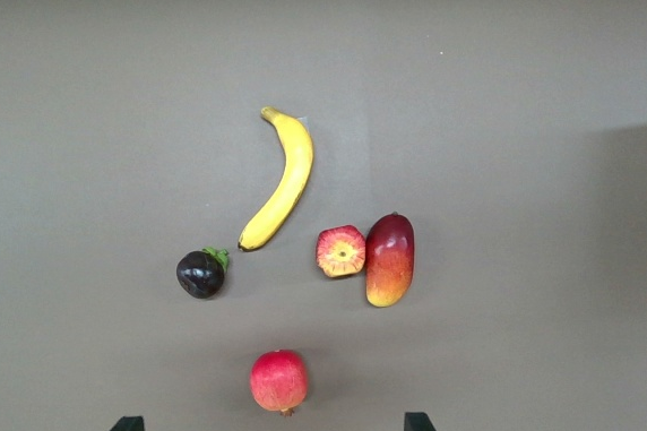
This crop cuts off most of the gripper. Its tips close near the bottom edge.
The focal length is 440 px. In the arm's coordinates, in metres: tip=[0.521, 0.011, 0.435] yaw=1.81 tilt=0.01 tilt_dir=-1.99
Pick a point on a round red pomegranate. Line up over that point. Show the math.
Round red pomegranate: pixel (277, 378)
Spot straight below the gripper: (301, 276)
Offset right in the picture ≈ -0.032 m
Offset up in the picture ≈ -0.122 m
Picture right, in the arm's axes = (cos(yaw), sin(yaw)) = (cos(1.81), sin(1.81)) = (-0.237, 0.972)
Picture up, in the arm's axes = (-sin(yaw), cos(yaw)) = (-0.972, -0.237)
Move = offset right × picture right + offset up × picture up = -0.032 × (-0.237, 0.972) + (-0.122) × (-0.972, -0.237) = (0.126, -0.002) m
Target = tip + move = (0.521, 0.011) + (0.126, -0.002) = (0.647, 0.009) m
Distance to move = √(0.126² + (-0.002)²) = 0.126 m
Lined up to begin with (within 0.02 m)? 0.126 ≥ 0.02, so no
